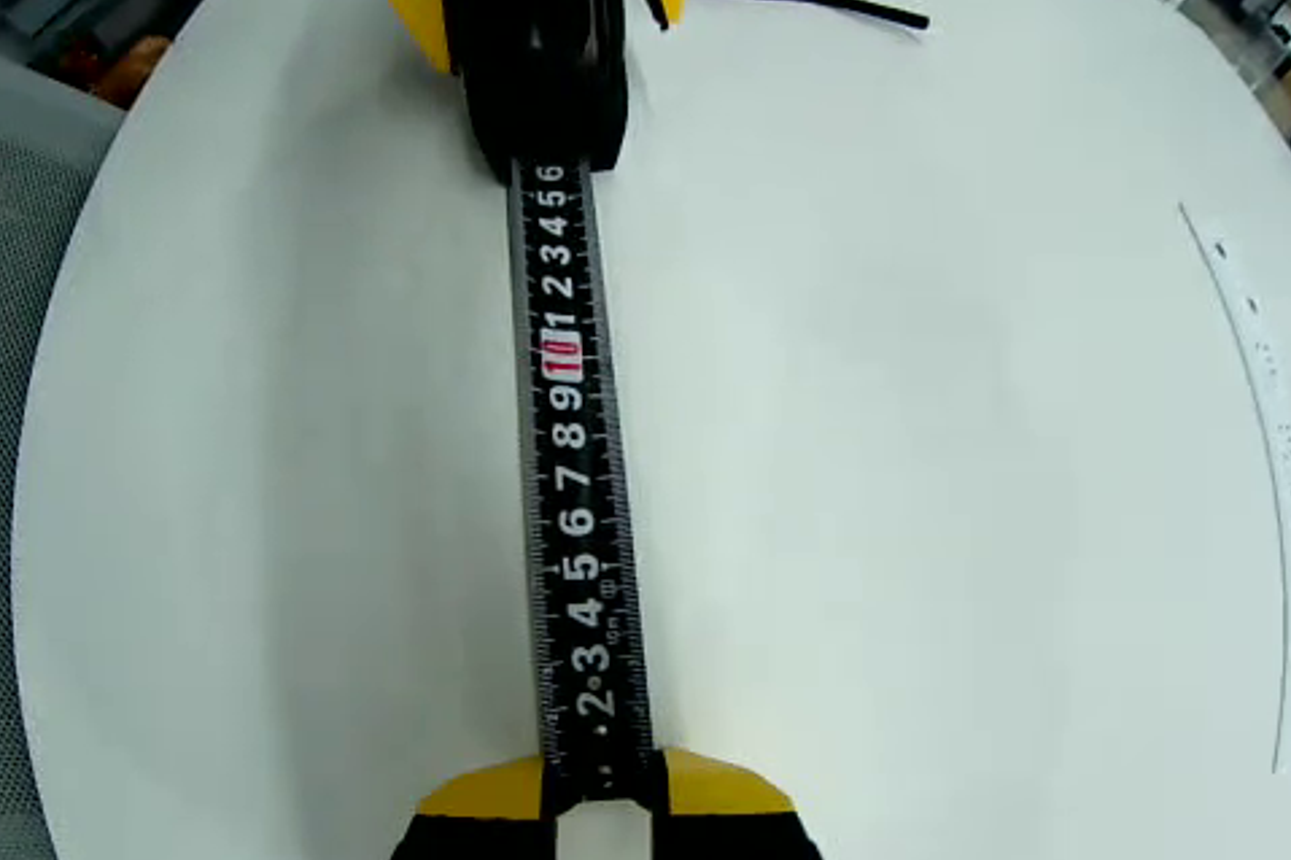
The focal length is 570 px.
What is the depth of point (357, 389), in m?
0.14
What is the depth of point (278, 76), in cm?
18.0
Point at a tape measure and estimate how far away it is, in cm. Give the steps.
Pixel: (588, 648)
Edges: (524, 485), (623, 475)
Apparent span = sqrt((623 - 524)^2 + (485 - 475)^2) = 100 px
Real span ≈ 2.2 cm
Depth = focal length * real span / apparent span = 570 * 2.2 / 100 = 12.5 cm
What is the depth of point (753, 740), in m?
0.12
